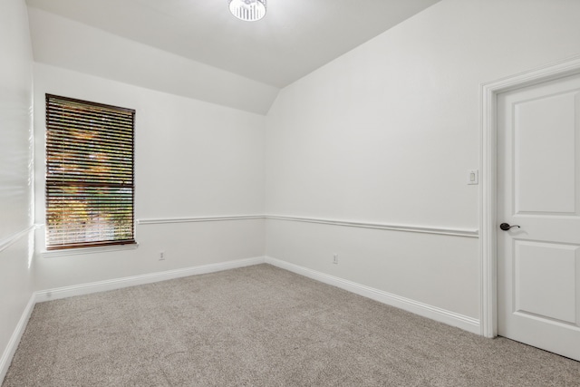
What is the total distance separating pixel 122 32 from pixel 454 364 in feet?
13.5

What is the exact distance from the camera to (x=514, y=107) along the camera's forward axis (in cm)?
221

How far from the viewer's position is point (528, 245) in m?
2.15

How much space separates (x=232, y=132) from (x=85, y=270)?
8.57 feet

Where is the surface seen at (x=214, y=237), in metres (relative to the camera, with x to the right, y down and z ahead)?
(-1.12, 0.66, 4.27)

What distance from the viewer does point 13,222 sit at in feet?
6.57

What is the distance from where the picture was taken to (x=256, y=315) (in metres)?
2.67

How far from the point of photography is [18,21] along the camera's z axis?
2240 millimetres

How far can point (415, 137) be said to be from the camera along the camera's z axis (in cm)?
273

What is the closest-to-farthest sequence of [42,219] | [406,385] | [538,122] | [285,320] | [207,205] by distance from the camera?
[406,385] < [538,122] < [285,320] < [42,219] < [207,205]

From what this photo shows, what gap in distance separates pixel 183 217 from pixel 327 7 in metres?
3.04

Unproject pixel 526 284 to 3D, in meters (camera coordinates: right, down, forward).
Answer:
(1.78, 0.68, 2.17)

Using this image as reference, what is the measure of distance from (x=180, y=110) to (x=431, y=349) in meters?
3.89

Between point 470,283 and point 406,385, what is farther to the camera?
point 470,283

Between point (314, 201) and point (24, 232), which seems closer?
point (24, 232)

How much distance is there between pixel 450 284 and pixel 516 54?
1.86 metres

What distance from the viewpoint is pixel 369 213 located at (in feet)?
10.4

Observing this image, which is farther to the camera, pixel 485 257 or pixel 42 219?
pixel 42 219

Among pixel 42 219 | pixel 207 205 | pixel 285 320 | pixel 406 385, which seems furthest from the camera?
pixel 207 205

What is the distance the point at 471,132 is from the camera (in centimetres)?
234

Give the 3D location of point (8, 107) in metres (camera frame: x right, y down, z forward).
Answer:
(-1.88, -0.57, 1.92)

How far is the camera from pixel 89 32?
2.92 m

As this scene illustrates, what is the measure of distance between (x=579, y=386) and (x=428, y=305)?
3.43 ft
